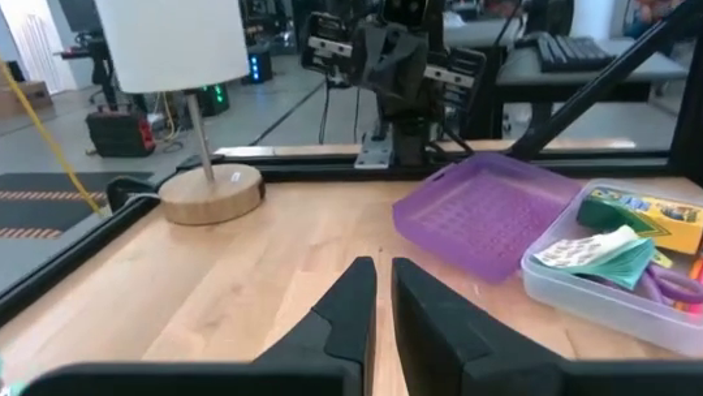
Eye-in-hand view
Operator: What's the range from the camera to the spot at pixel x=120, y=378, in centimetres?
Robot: Roughly 3.5 centimetres.
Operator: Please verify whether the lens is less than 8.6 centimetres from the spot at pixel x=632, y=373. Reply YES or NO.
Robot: YES.
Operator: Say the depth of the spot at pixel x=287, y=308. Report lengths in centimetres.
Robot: That's 37.3 centimetres.
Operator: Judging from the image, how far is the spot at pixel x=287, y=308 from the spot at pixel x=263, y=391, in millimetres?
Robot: Close to 351 millimetres.
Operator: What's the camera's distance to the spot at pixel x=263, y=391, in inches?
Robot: It's about 1.4 inches away.
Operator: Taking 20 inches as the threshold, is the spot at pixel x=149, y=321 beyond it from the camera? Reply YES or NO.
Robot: NO.
